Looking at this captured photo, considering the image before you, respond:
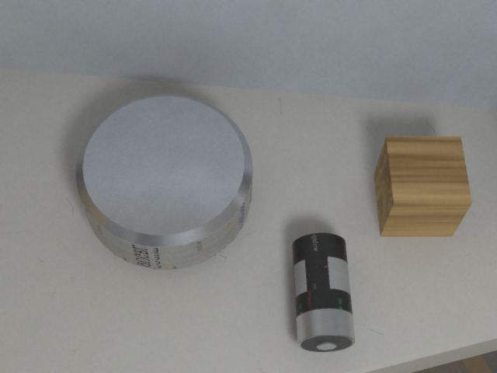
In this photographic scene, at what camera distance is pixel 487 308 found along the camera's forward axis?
37.5 cm

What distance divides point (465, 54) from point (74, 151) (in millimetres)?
210

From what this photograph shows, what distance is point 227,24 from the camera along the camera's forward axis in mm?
389

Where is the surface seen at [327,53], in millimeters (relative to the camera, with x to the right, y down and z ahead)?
(41, -69, 402)

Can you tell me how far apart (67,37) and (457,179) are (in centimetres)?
21.3

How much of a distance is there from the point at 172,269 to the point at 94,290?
0.04 m

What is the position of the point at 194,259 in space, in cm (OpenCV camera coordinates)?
(-2.6, 3.5, 37.2)

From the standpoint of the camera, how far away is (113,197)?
36.0cm

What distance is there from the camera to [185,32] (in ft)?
1.30

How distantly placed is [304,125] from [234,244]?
81 millimetres

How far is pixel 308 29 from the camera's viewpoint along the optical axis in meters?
0.39

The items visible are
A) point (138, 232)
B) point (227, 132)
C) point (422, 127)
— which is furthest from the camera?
point (422, 127)

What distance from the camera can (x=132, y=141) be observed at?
375 millimetres

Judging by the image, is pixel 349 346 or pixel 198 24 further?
pixel 198 24

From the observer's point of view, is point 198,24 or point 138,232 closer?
point 138,232

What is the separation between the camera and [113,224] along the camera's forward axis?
0.35 m

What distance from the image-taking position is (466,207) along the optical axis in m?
0.36

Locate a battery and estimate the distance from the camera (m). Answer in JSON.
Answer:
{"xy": [322, 293], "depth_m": 0.349}
